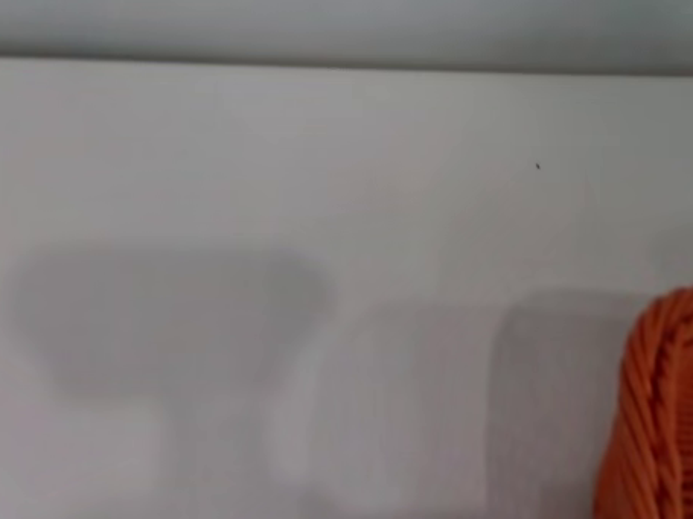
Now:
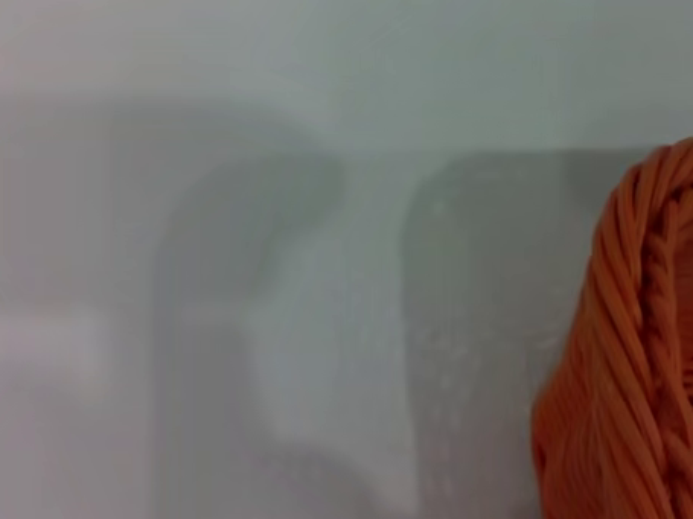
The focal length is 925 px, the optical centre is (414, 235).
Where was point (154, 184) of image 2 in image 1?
[446, 383]
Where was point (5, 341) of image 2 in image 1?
[369, 501]
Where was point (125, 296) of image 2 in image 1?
[438, 465]
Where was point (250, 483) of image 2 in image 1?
out of view
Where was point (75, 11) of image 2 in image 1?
[382, 264]
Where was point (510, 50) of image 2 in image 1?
[677, 260]
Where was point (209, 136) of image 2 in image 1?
[477, 345]
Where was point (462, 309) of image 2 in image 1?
hidden
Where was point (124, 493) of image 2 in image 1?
out of view
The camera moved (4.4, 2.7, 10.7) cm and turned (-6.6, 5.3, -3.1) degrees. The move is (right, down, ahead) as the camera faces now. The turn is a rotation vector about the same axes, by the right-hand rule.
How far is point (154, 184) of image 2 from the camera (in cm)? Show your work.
Same point in image 1: (446, 383)
Lens distortion: small
Without the rotation = (446, 383) rotated by (6.6, -5.3, 3.1) degrees = (355, 275)
Shift in x = 355 - 154 = 201 px
Pixels from centre = 355 - 414 = -59 px
Depth = (focal length * move right - pixels from centre * move ahead) / shift = (925 * 4.4 - (-59) * 10.7) / 201 = (4070 - (-631.3)) / 201 = 4701.3 / 201 = 23.4 cm
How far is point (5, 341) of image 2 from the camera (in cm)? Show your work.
Same point in image 1: (369, 501)
Lens distortion: small
Without the rotation = (369, 501) rotated by (6.6, -5.3, 3.1) degrees = (274, 386)
Shift in x = 274 - 5 = 269 px
Pixels from centre = 274 - 414 = -140 px
Depth = (focal length * move right - pixels from centre * move ahead) / shift = (925 * 4.4 - (-140) * 10.7) / 269 = (4070 - (-1498)) / 269 = 5568 / 269 = 20.7 cm
